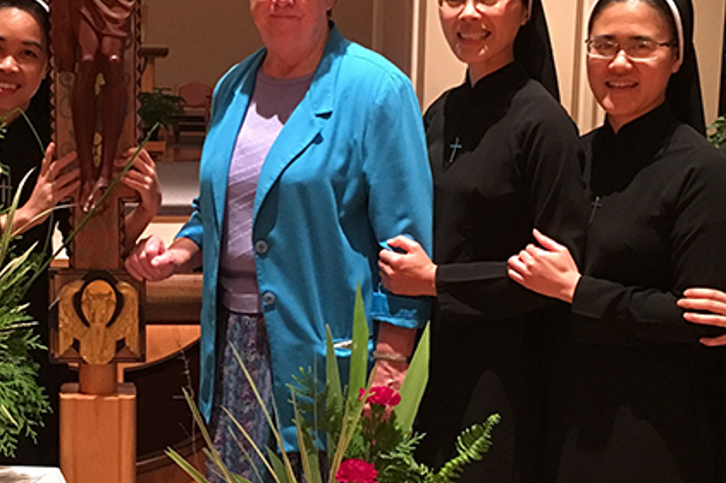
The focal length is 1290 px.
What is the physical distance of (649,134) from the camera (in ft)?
9.01

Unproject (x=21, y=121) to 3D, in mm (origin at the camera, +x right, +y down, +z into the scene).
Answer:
(-846, -299, 3133)

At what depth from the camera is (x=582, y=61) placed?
11.2 meters

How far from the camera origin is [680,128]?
2.75 metres

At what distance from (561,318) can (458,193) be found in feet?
1.13

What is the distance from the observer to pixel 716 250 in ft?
8.80

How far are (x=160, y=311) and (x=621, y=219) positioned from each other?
1068 millimetres

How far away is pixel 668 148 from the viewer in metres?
2.73

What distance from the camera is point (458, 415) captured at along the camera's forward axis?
9.15 ft

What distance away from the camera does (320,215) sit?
2.65 metres

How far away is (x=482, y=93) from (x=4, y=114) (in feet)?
3.80

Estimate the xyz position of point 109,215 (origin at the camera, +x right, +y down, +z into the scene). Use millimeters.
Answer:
(-557, -57, 2800)

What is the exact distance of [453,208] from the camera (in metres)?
2.78

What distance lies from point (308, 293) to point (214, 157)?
361 mm

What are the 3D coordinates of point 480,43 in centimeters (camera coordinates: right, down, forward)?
(24, -42, 276)

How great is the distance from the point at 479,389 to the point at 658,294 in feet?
1.35

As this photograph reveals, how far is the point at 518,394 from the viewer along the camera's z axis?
2.79 metres

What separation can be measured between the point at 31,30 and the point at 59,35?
0.42m
